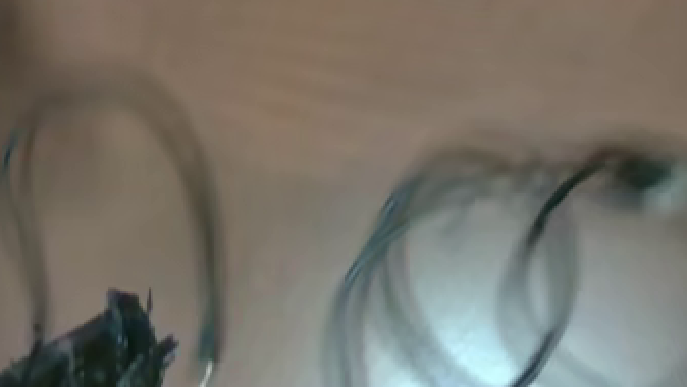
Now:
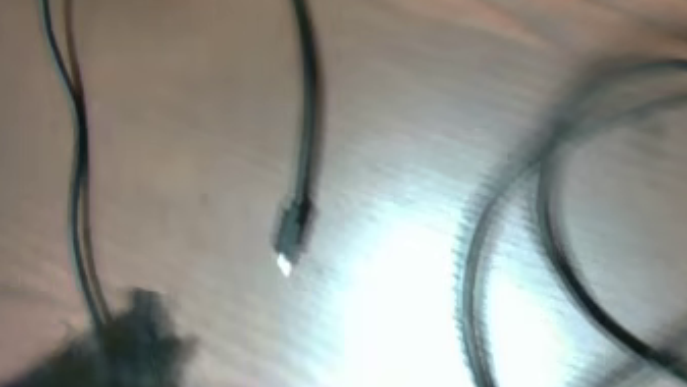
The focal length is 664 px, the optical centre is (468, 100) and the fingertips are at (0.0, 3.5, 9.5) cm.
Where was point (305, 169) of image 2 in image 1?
[212, 305]
